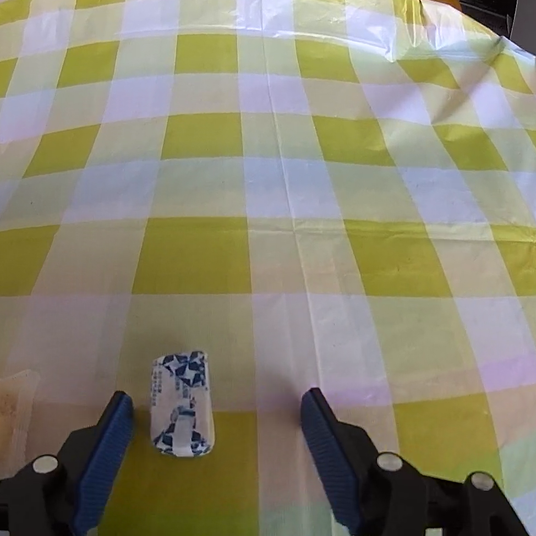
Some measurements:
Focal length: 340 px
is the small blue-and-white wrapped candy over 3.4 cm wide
No
